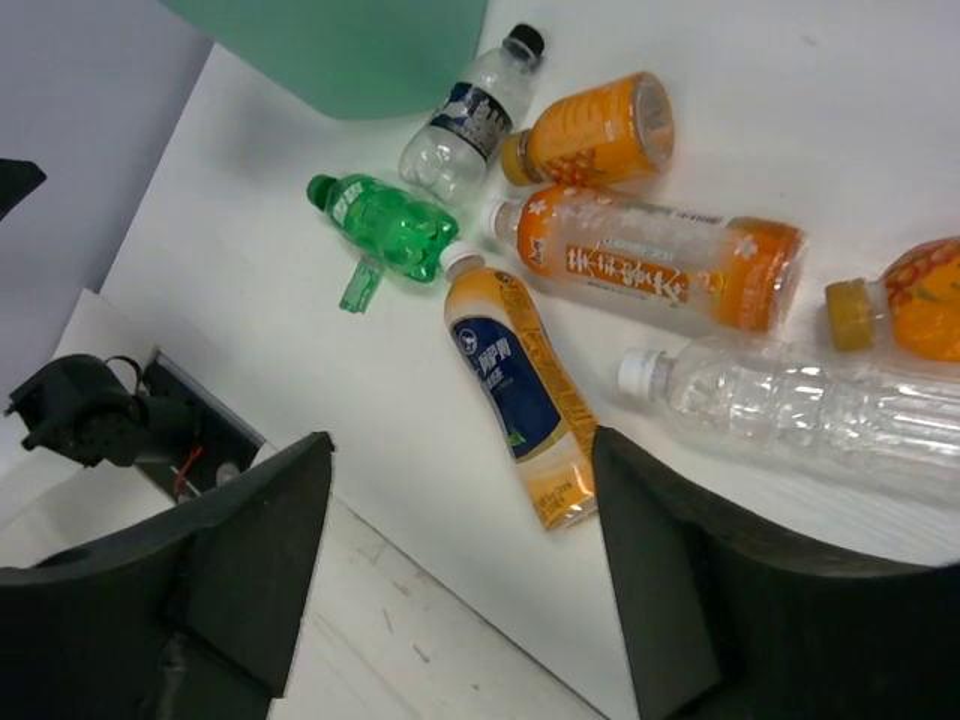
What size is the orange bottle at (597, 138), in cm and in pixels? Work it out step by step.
Actual size ~ 12.3 cm
Edges: (503, 170), (671, 114)
Size in pixels = sqrt((671 - 503)**2 + (170 - 114)**2) = 177 px
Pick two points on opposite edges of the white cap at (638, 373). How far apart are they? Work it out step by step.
Actual size ~ 2.8 cm
Edges: (632, 395), (646, 351)
Size in pixels = sqrt((646 - 632)**2 + (395 - 351)**2) = 46 px
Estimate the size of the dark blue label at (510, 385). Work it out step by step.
Actual size ~ 9.3 cm
Edges: (476, 318), (540, 442)
Size in pixels = sqrt((540 - 476)**2 + (442 - 318)**2) = 140 px
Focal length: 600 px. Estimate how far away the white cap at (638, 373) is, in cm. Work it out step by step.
Distance from the camera = focal length * actual size / size in pixels = 600 * 2.8 / 46 = 36.5 cm
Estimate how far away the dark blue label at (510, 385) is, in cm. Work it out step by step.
Distance from the camera = focal length * actual size / size in pixels = 600 * 9.3 / 140 = 39.9 cm
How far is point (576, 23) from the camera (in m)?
0.469
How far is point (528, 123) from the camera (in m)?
0.474
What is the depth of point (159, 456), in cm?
56.0
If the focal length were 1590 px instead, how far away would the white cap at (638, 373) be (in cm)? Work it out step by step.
Distance from the camera = focal length * actual size / size in pixels = 1590 * 2.8 / 46 = 96.8 cm
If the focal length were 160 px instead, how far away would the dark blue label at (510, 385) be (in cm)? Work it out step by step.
Distance from the camera = focal length * actual size / size in pixels = 160 * 9.3 / 140 = 10.6 cm
